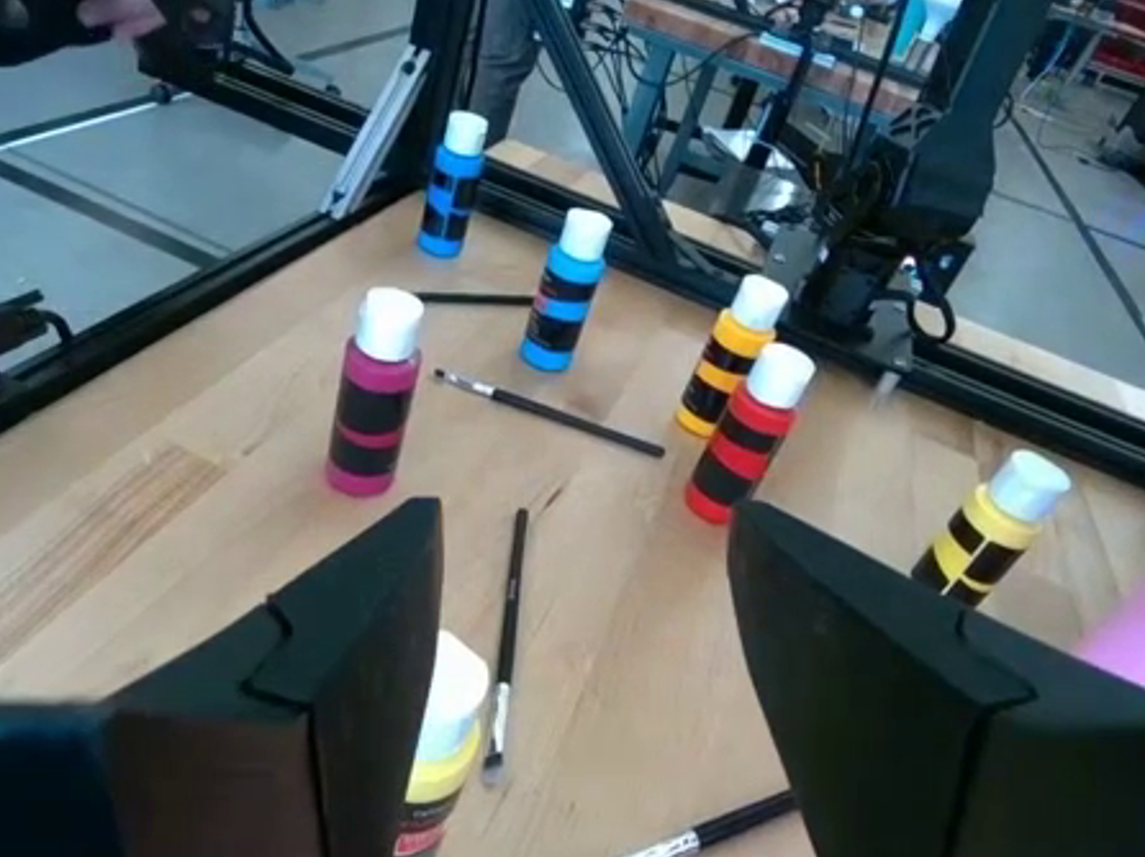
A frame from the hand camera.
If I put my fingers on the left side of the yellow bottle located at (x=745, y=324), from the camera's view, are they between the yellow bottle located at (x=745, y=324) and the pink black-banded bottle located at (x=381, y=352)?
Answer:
Yes
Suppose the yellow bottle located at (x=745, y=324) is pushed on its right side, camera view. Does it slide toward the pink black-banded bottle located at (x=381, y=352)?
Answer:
Yes
